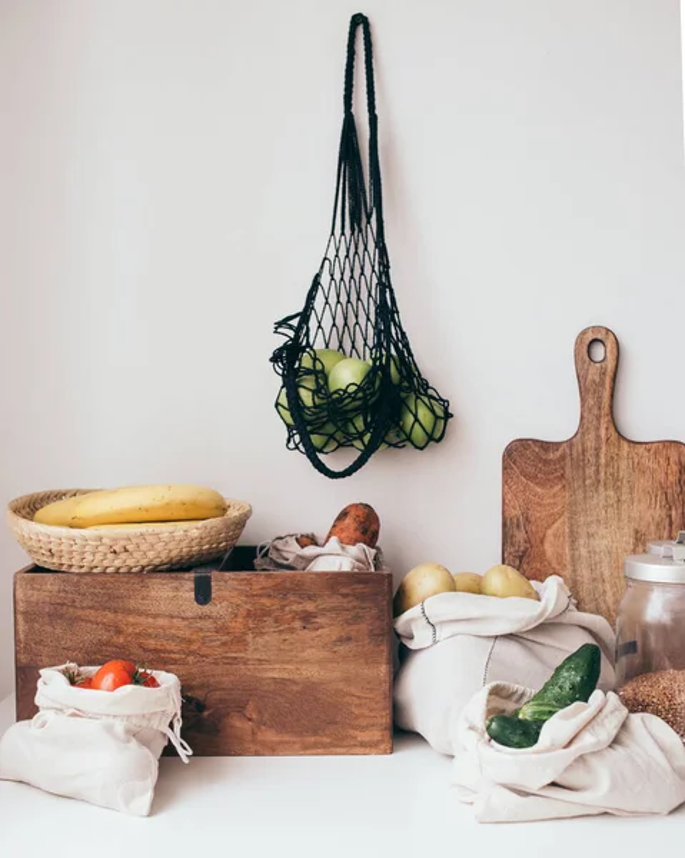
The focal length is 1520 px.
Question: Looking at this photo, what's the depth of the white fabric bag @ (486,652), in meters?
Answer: 1.413 meters

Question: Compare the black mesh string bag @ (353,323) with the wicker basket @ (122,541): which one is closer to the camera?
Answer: the wicker basket

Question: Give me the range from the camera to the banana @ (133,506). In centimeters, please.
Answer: 141.8 centimeters

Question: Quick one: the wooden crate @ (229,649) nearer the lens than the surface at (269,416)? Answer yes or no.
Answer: yes

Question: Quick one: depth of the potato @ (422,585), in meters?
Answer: 1.476 meters

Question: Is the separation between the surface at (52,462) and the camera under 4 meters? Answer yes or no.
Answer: yes

